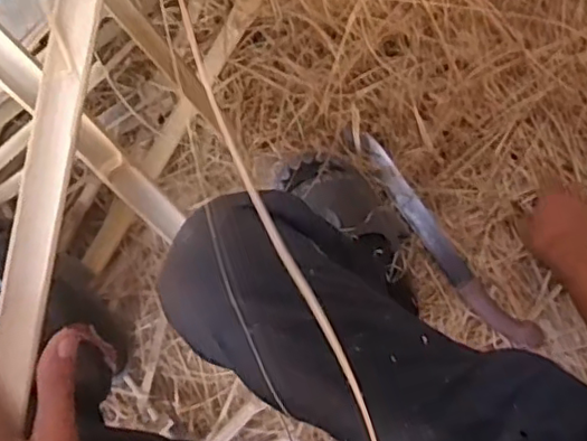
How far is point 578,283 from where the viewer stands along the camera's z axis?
66.7 cm

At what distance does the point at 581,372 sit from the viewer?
2.974 feet

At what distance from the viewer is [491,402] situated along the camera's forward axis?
1.701 ft

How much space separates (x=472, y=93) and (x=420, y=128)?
87 millimetres

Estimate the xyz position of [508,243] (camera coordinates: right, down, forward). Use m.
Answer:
(0.310, 0.032, 0.930)

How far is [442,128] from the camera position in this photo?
35.86 inches

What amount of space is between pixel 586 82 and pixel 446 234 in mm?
292

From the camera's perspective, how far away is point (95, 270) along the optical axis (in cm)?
98.5

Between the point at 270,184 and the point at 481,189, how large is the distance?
0.981 ft

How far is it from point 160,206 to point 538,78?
1.792 ft

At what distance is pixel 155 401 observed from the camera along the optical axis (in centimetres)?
98.8

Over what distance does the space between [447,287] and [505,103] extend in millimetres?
275

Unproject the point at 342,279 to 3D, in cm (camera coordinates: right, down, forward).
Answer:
(3.9, 4.4, 50.5)

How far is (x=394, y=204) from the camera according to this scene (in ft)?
3.103

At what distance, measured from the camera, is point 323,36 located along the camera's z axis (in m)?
0.949

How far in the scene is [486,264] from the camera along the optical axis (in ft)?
3.077

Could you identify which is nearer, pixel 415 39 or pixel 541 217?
pixel 541 217

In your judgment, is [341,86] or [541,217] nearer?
[541,217]

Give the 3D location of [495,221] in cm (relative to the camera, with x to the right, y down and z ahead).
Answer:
(29.3, 0.0, 93.3)

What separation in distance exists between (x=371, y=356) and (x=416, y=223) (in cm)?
47.9
